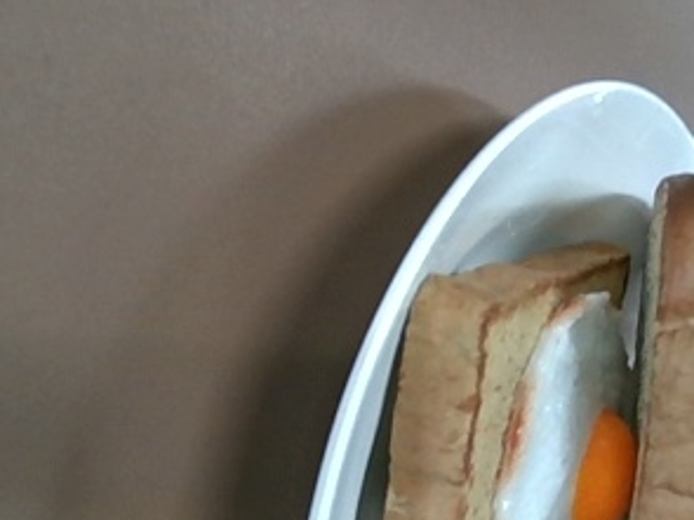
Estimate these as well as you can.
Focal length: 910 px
The picture puts the surface at (31, 450) at a depth of 153 mm.
In this photo, of the egg at (563, 467) and the surface at (224, 227), the more distant one is the egg at (563, 467).
The range from the camera to the top slice at (678, 467) is 193 mm.
